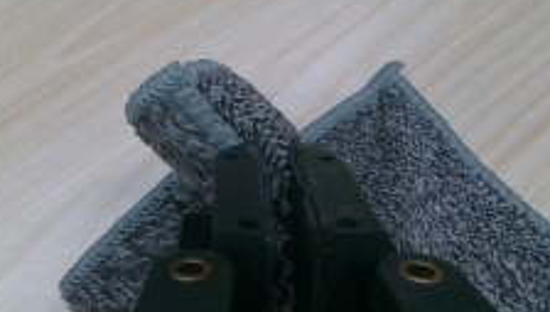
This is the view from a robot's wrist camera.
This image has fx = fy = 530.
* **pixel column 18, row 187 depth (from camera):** 18.3 centimetres.
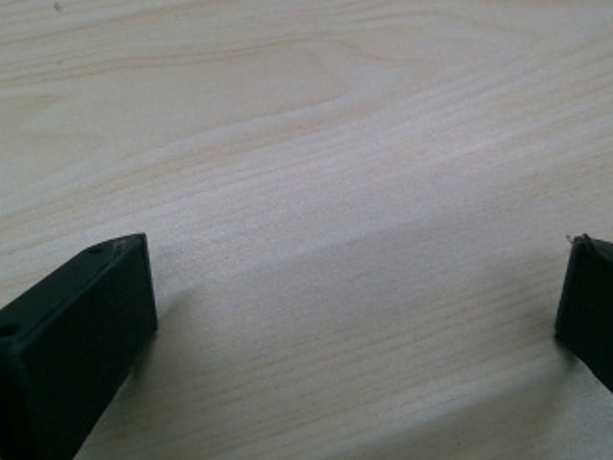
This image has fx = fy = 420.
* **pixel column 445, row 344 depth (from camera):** 10.5 centimetres.
